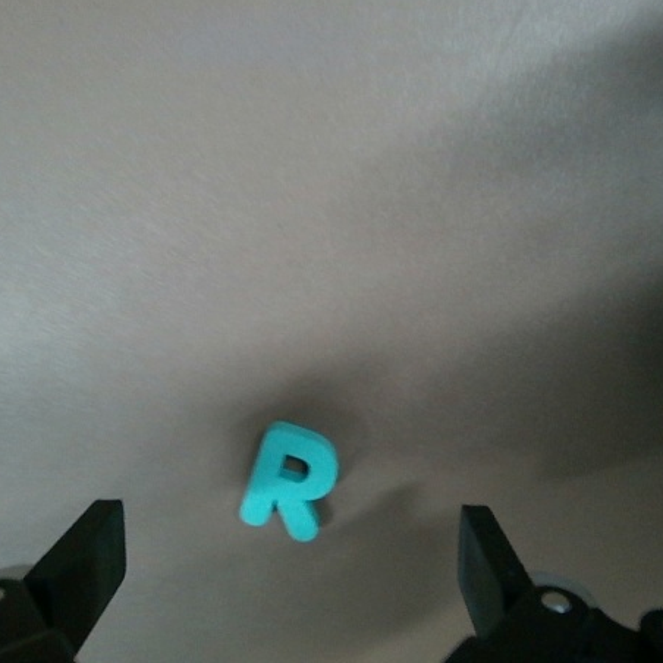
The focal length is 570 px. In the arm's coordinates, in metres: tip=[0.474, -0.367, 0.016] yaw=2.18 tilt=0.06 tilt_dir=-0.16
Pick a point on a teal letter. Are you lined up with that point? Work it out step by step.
Teal letter: pixel (280, 487)
Going straight down, the gripper lands at: (298, 507)
Offset right in the picture ~ -0.006 m
Offset up in the picture ~ 0.007 m
Picture right, in the arm's axes = (cos(yaw), sin(yaw)) = (cos(2.18), sin(2.18)) = (-0.572, 0.820)
Picture up, in the arm's axes = (-sin(yaw), cos(yaw)) = (-0.820, -0.572)
Move = offset right * picture right + offset up * picture up = -0.006 * (-0.572, 0.820) + 0.007 * (-0.820, -0.572) = (-0.002, -0.009) m
Target = tip + move = (0.474, -0.367) + (-0.002, -0.009) = (0.472, -0.376) m
Distance to move = sqrt((-0.002)**2 + (-0.009)**2) = 0.009 m
Lined up (within 0.02 m)? 0.009 < 0.02, so yes
